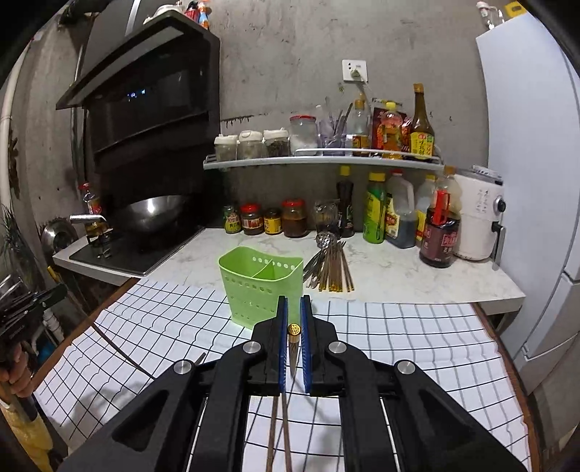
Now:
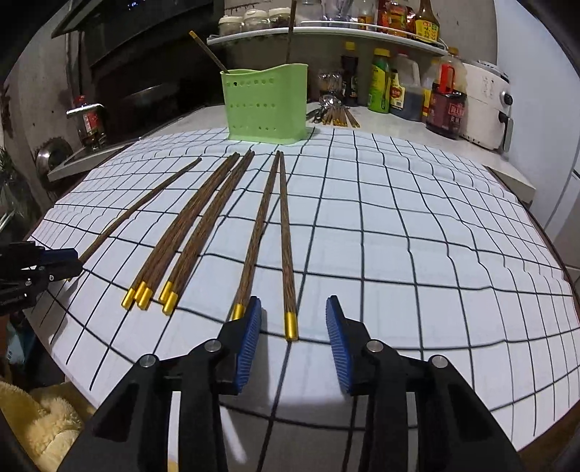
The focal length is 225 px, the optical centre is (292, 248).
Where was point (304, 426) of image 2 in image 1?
out of view
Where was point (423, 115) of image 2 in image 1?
[417, 239]
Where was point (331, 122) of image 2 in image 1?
[327, 284]
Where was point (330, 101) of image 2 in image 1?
[326, 240]
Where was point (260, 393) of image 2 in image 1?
out of view
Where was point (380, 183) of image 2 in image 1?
hidden
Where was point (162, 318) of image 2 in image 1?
out of view
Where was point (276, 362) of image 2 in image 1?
out of view
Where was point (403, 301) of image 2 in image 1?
out of view
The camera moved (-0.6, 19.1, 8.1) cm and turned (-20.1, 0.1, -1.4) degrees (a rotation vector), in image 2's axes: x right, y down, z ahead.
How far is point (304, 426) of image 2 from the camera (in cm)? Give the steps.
Same point in image 1: out of view, so can't triangulate
Depth by eye: about 8.4 cm
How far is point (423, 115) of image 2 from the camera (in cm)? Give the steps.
Same point in image 1: (417, 239)
Lens distortion: too large to triangulate
Depth by eye: about 56.0 cm
